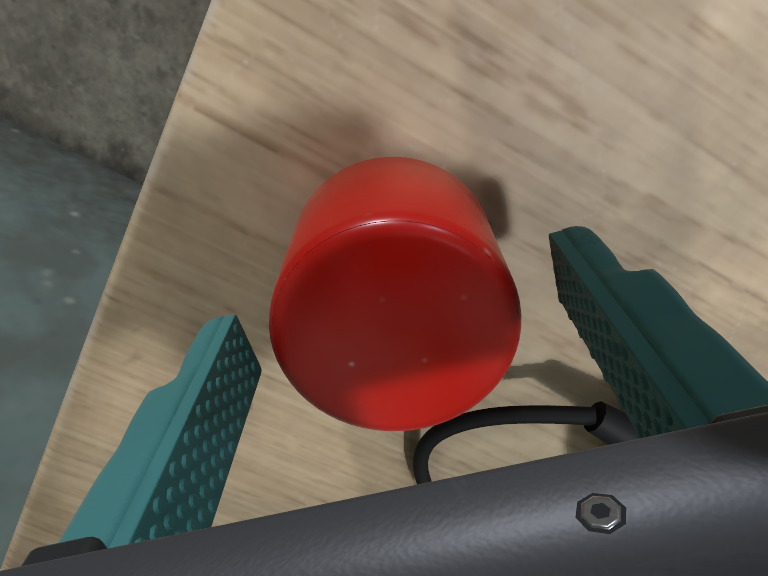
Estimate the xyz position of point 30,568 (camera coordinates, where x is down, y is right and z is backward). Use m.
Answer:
(0.035, -0.045, -0.071)

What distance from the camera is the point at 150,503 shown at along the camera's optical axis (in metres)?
0.096

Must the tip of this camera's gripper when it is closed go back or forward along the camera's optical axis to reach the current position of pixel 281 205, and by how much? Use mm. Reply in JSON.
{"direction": "forward", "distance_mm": 24}

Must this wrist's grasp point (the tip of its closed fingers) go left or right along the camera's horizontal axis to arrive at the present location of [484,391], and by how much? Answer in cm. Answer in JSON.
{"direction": "right", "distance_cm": 2.3}

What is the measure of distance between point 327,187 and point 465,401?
0.072 meters

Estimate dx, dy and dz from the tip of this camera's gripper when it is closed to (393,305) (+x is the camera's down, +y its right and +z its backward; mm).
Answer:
(-1, -1, 18)

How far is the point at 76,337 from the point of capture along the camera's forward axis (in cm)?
69.8

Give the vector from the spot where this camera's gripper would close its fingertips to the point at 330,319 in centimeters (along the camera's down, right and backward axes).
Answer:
(0.3, -1.6, 1.7)

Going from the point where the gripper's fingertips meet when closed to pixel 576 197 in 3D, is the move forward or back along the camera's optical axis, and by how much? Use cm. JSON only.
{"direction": "forward", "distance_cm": 2.3}

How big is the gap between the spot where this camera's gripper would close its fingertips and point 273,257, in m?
0.053

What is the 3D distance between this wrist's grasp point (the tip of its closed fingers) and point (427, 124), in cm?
5.5

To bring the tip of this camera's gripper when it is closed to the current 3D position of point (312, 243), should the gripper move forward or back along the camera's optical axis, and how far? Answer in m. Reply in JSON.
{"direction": "back", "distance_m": 0.023}

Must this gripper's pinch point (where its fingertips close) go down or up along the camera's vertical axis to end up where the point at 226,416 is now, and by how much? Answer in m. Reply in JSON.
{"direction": "down", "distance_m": 0.025}

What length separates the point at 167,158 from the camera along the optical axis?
17.0cm

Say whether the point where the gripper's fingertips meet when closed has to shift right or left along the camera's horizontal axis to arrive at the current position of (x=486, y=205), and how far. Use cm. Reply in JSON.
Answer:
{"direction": "right", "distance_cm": 2.9}

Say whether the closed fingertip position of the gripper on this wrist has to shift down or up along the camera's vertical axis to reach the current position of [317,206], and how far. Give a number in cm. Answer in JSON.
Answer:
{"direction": "up", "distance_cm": 2.7}

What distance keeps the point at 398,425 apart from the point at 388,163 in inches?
2.92

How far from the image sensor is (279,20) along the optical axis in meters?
0.152

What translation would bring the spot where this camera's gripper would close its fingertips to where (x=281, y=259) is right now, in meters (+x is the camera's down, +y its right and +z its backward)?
(-0.014, -0.037, -0.033)

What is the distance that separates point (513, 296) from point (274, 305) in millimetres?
58
